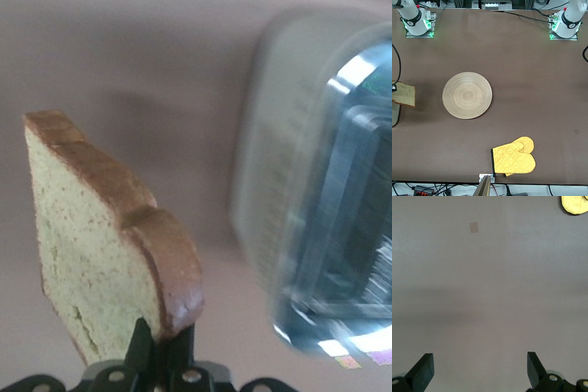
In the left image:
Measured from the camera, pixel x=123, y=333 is 16.5 cm away.
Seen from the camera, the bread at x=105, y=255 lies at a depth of 16.0 cm.
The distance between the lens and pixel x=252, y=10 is 38.9 cm.
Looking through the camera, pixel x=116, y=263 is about 15.3 cm away.
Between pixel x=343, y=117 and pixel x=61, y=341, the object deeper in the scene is pixel x=61, y=341.
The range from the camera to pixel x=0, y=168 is 43.1 cm.
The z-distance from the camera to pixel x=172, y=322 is 13.8 cm.
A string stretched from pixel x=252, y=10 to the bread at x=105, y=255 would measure 31.2 cm.
